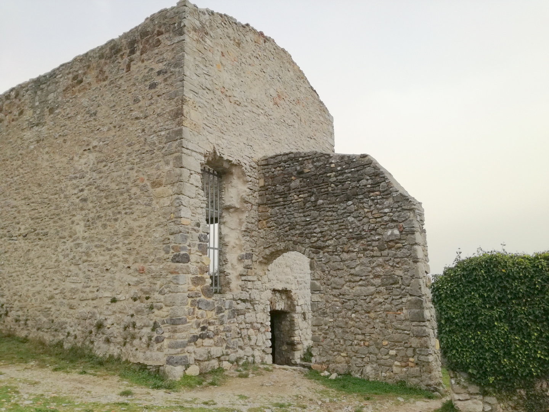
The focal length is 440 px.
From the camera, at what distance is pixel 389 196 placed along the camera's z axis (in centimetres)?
781

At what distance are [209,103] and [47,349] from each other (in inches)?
226

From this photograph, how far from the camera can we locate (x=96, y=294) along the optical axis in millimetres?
8234

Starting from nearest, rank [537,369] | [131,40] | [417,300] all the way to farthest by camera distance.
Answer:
[537,369] < [417,300] < [131,40]

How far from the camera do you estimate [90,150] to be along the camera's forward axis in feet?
29.5

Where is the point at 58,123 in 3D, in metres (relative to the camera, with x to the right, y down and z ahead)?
(-4.81, -1.85, 9.79)

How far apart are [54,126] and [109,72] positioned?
2.04 meters

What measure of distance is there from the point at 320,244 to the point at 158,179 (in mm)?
3245

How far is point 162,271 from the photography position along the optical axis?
7.38 metres

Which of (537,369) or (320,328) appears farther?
(320,328)

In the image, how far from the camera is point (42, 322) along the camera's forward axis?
9047 mm

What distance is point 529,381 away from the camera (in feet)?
17.3

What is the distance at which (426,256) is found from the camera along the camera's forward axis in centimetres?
774

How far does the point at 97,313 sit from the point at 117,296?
61 cm

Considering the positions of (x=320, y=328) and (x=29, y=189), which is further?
(x=29, y=189)

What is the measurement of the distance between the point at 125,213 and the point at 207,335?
2.71 meters

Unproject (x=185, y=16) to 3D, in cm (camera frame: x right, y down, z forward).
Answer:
(-166, -354, 820)

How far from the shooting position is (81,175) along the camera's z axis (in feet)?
29.7

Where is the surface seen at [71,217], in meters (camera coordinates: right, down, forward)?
(-4.20, 0.24, 9.07)

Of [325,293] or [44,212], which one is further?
[44,212]

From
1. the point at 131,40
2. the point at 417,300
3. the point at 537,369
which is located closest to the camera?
the point at 537,369

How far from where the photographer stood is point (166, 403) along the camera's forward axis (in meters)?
5.69

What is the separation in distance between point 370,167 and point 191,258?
3.63 metres
